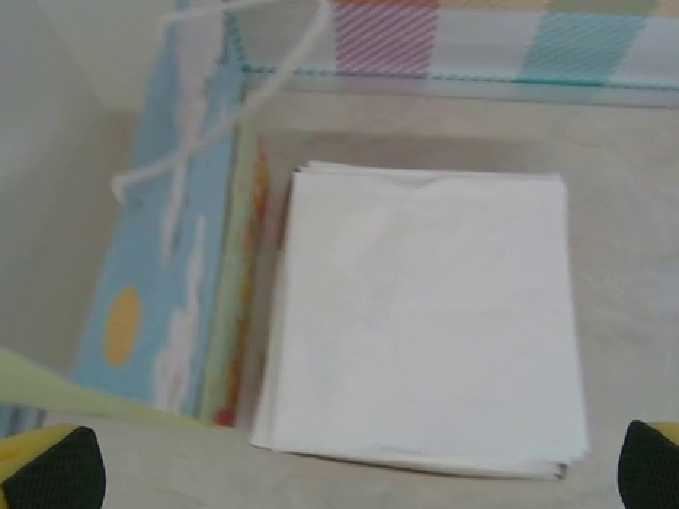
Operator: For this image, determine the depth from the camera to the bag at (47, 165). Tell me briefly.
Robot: Looks like 34.0 cm.
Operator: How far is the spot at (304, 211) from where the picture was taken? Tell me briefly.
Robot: Its depth is about 42.8 cm.
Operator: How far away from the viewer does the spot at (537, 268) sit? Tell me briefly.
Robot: About 40.8 cm from the camera.
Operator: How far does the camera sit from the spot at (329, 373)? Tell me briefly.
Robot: Close to 39.0 cm.
